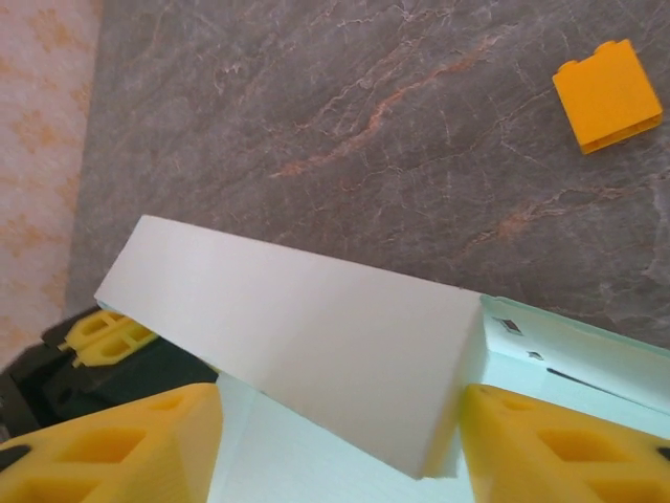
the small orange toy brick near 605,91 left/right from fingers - right by 12 cm
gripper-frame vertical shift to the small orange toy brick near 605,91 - up by 6 cm
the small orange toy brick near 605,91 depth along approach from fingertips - 12 cm
